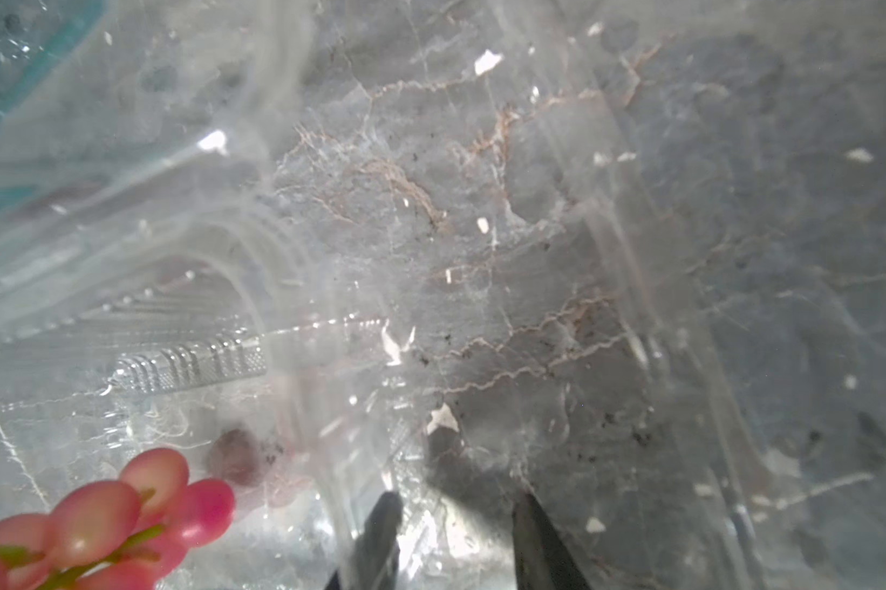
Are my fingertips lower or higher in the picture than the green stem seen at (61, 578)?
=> higher
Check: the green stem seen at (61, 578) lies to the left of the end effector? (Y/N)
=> Y
